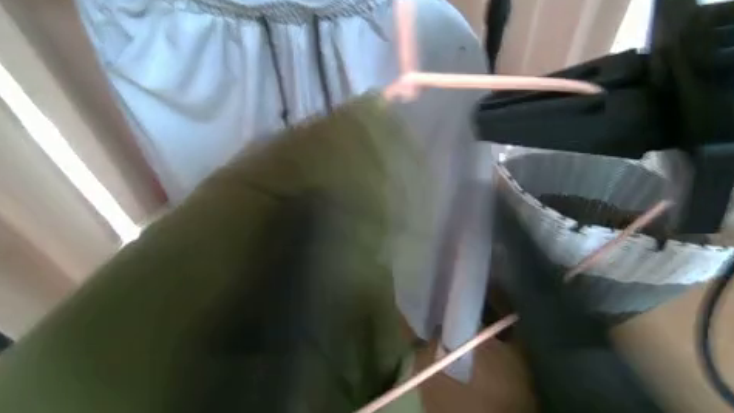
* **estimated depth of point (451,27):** 17.2 in
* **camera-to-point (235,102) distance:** 22.4 in
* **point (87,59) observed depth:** 22.7 in
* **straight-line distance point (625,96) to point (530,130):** 1.6 in
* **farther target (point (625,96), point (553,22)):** point (553,22)
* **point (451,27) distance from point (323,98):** 6.1 in
